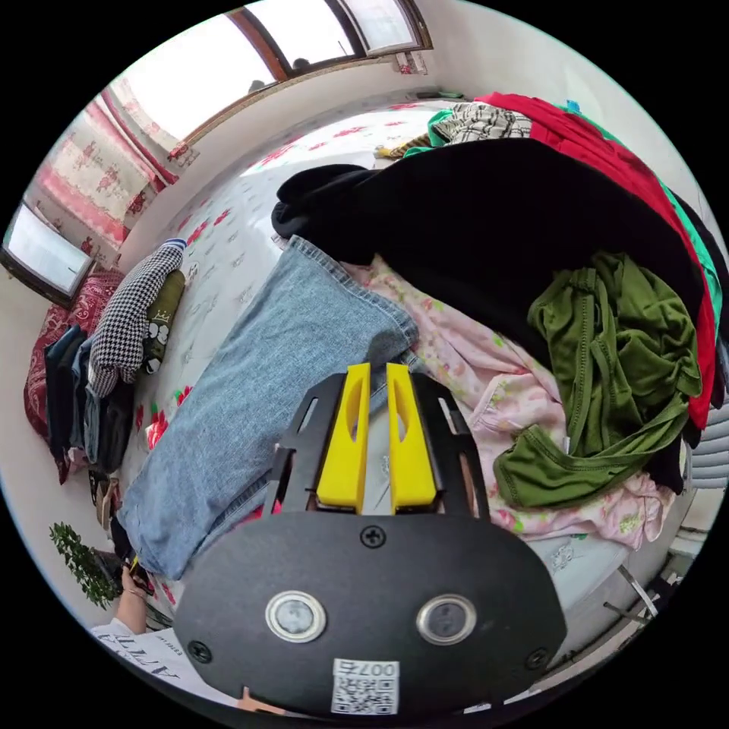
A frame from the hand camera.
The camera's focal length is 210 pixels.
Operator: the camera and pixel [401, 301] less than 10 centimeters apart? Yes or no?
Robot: no
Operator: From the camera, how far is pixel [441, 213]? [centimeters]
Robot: Somewhere near 17.0 centimeters.
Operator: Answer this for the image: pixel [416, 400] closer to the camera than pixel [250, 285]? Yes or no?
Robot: yes
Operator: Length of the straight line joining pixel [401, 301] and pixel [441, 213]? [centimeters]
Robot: Approximately 10.4 centimeters.
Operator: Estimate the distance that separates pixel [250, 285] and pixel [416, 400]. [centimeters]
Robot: approx 36.2 centimeters
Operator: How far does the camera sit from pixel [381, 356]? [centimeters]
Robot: 21.5 centimeters or so.
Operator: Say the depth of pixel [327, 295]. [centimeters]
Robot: It's about 24.9 centimeters away.
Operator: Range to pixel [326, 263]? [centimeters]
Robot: About 25.4 centimeters.
